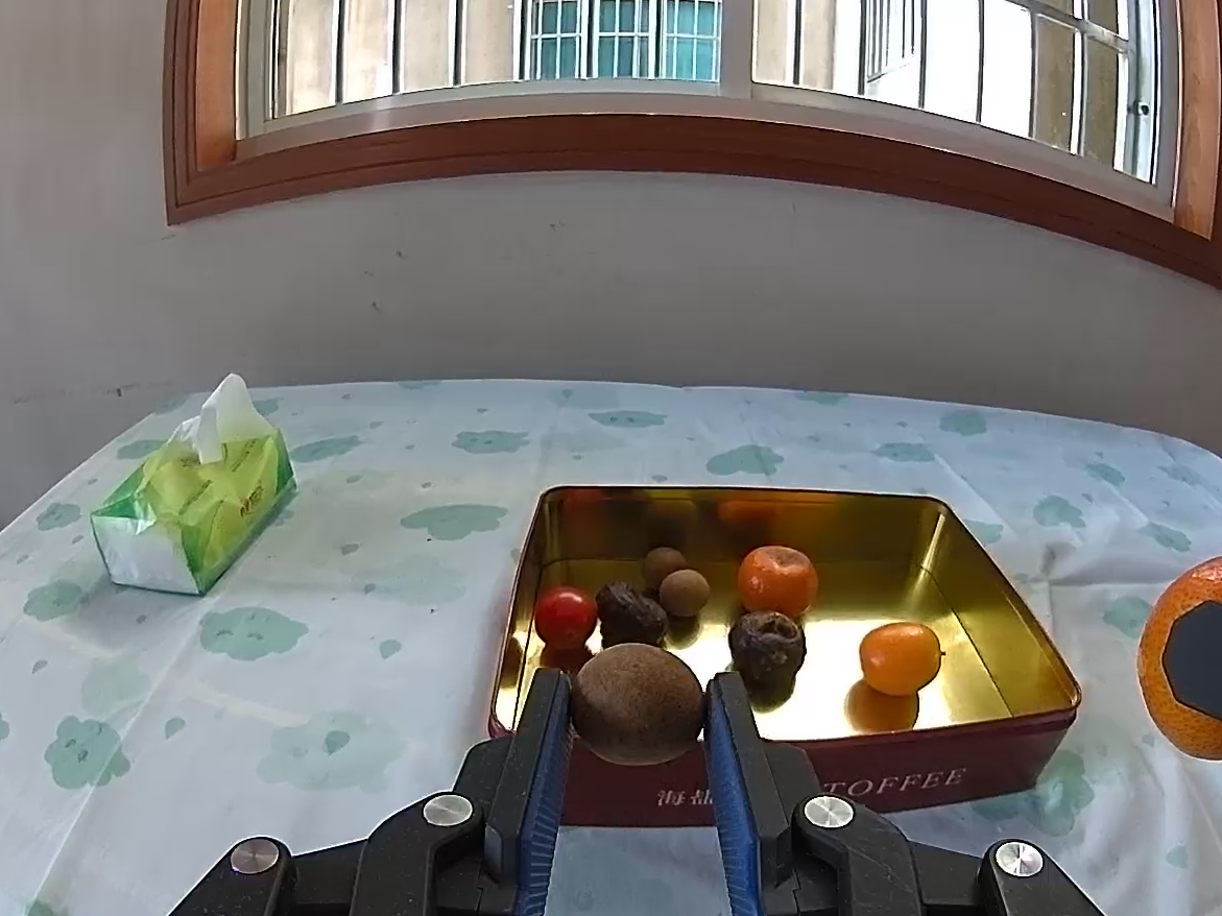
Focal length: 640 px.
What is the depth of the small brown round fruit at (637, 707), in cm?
12.1
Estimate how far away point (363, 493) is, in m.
0.44
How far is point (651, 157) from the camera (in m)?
0.62
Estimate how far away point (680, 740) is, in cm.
11.3
